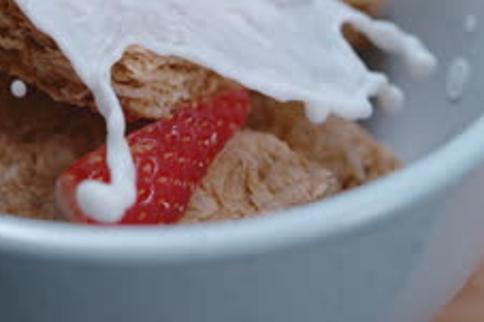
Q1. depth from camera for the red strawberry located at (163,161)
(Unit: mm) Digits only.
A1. 259

